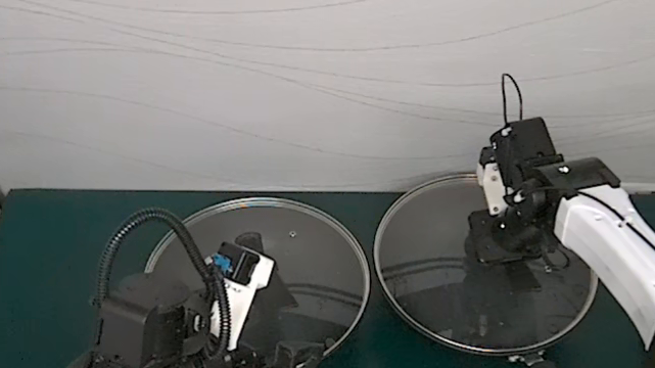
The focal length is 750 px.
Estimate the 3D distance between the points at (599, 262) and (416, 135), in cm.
59.3
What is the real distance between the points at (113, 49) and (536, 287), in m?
0.662
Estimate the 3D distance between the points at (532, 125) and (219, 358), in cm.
43.0
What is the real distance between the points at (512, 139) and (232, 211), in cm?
44.3
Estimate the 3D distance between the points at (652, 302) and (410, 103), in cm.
62.9
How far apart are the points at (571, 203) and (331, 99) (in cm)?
52.0
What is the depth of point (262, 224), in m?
1.089
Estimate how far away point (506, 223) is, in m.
0.859
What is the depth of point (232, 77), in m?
1.103
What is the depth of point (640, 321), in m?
0.631
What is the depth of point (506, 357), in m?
0.971
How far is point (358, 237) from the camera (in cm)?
106.6
